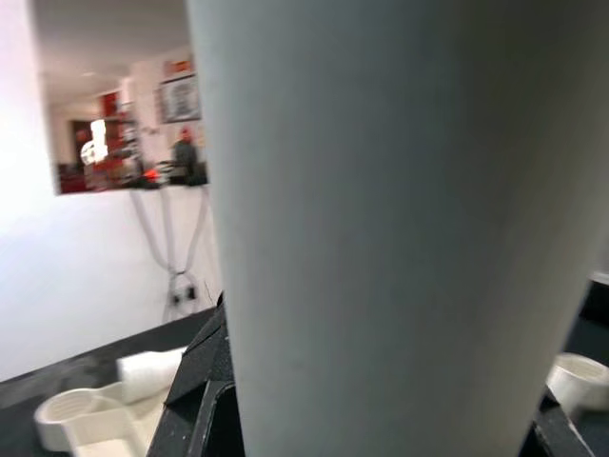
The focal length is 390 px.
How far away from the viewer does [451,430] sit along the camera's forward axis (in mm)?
57

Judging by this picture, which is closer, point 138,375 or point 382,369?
point 382,369

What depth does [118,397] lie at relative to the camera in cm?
42.0

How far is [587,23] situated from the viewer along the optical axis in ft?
0.14

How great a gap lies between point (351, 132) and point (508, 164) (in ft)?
0.07

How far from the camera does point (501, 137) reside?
0.160ft

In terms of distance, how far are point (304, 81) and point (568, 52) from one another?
0.03 metres

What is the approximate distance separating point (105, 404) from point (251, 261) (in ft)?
1.48

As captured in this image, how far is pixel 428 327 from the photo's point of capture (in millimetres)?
54

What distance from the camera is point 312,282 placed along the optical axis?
0.06 metres

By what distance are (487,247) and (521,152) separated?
0.042 feet

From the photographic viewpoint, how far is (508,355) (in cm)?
5.4

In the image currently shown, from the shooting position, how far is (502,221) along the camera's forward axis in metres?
0.05

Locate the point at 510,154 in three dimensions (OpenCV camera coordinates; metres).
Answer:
(0.026, -0.009, 0.049)

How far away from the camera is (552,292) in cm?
5.4

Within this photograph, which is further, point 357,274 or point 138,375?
point 138,375

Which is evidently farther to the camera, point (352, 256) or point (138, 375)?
point (138, 375)

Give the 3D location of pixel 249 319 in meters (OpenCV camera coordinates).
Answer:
(-0.009, 0.015, 0.062)

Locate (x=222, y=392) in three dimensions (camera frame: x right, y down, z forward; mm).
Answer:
(-15, 31, 72)

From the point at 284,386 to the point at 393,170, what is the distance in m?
0.04

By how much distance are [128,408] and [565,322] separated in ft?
1.55
